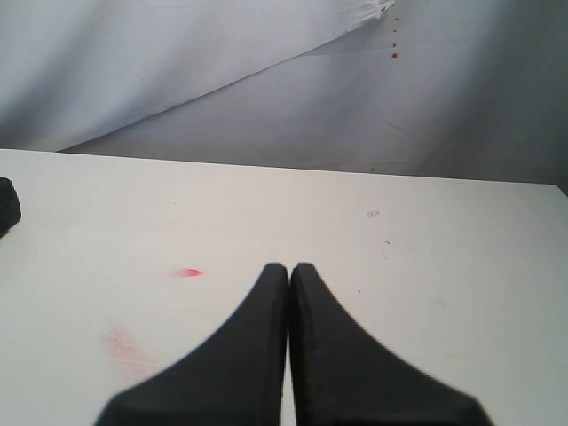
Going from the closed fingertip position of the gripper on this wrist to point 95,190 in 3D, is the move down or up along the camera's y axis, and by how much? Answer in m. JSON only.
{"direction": "up", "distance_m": 0.040}

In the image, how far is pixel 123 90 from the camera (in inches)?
38.96

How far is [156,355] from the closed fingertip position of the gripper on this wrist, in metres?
0.28

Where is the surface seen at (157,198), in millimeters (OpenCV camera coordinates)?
(-174, 5, 608)

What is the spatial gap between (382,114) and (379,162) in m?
0.11

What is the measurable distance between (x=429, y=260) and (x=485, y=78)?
551 millimetres

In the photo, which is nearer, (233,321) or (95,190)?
(233,321)

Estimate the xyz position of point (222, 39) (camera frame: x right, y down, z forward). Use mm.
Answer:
(-126, -324, 916)

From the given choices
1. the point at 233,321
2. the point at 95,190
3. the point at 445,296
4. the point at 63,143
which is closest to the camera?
the point at 233,321

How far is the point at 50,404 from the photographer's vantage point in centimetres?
31.9

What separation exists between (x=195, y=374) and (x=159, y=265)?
42.6cm

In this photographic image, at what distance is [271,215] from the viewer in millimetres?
573

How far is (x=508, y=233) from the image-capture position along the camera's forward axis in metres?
0.54

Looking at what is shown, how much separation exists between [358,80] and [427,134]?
193 millimetres

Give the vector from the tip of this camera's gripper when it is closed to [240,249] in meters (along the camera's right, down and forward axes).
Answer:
(-0.050, 0.029, 0.381)

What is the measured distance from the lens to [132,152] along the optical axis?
106.8 centimetres

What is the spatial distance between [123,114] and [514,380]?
0.93 metres

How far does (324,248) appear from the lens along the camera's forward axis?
505 mm

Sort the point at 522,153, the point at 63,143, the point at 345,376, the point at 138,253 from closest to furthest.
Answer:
1. the point at 345,376
2. the point at 138,253
3. the point at 522,153
4. the point at 63,143

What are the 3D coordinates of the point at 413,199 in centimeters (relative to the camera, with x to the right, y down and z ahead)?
(18.4, 0.6, 61.9)

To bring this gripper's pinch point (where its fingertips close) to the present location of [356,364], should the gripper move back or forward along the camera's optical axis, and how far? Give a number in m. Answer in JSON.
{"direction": "back", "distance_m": 0.052}

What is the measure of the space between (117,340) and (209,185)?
30.8 cm

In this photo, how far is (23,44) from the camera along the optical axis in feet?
3.14

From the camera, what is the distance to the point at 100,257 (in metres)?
0.48

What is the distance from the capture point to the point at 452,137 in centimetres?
94.6

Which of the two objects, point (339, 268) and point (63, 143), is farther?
point (63, 143)

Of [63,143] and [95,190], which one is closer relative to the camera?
[95,190]
